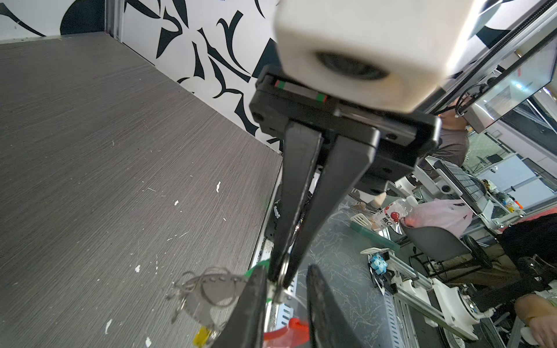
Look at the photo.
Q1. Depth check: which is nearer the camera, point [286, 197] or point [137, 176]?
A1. point [286, 197]

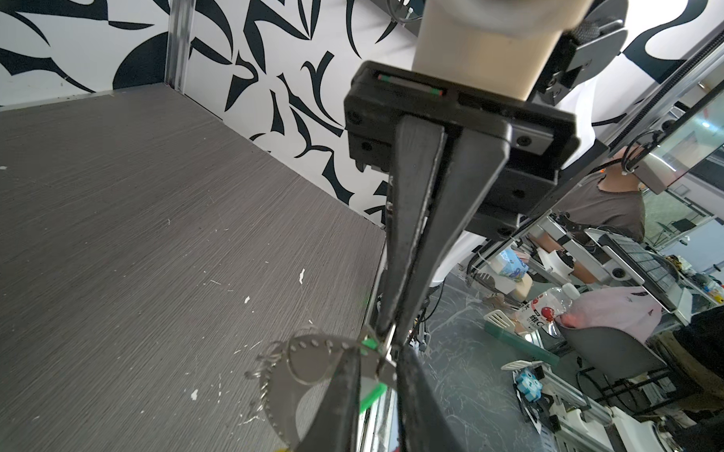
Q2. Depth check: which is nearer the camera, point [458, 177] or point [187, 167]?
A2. point [458, 177]

